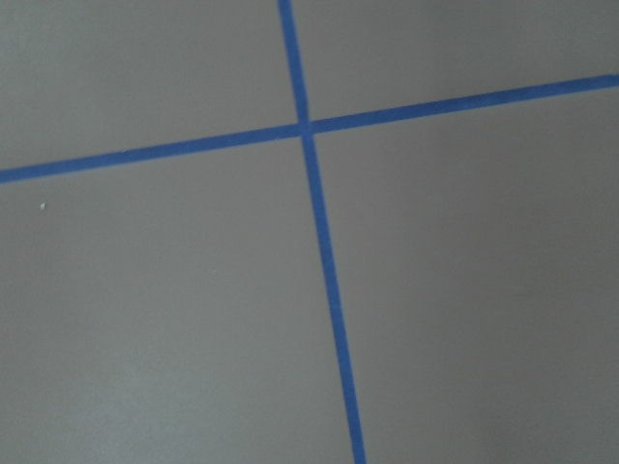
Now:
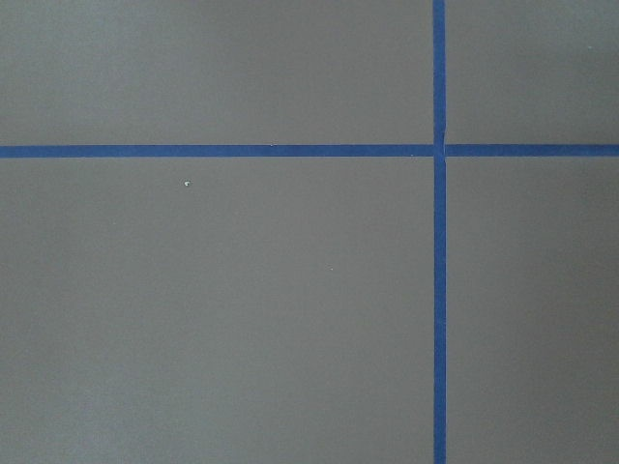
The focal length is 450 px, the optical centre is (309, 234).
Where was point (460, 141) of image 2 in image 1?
[325, 115]
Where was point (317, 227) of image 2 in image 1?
[190, 231]
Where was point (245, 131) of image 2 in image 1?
[93, 141]
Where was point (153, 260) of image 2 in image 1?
[24, 294]
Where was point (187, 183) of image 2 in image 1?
[41, 205]
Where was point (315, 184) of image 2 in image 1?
[180, 185]
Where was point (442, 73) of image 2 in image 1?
[295, 43]
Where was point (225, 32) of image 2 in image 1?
[50, 33]
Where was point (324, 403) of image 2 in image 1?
[230, 408]
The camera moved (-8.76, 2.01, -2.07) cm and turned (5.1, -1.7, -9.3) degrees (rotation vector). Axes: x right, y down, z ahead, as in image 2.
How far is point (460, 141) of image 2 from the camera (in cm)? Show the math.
In image 1: (325, 115)
Lens distortion: small
Without the rotation = (325, 115) rotated by (-5.1, 1.7, 9.3) degrees = (353, 162)
Shift in x = 353 − 460 = -107 px
Pixels from centre = 353 − 309 = 44 px
Depth = (focal length × move right − pixels from centre × move ahead) ÷ shift = (450 × (-8.76) − 44 × (-2.07)) ÷ (-107) = (-3942 − (-91.08)) ÷ (-107) = -3850.92 ÷ (-107) = 36.0 cm
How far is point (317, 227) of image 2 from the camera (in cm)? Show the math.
In image 1: (190, 231)
Lens distortion: small
Without the rotation = (190, 231) rotated by (-5.1, 1.7, 9.3) degrees = (203, 253)
Shift in x = 203 − 317 = -114 px
Pixels from centre = 203 − 309 = -106 px
Depth = (focal length × move right − pixels from centre × move ahead) ÷ shift = (450 × (-8.76) − (-106) × (-2.07)) ÷ (-114) = (-3942 − 219.42) ÷ (-114) = -4161.42 ÷ (-114) = 36.5 cm
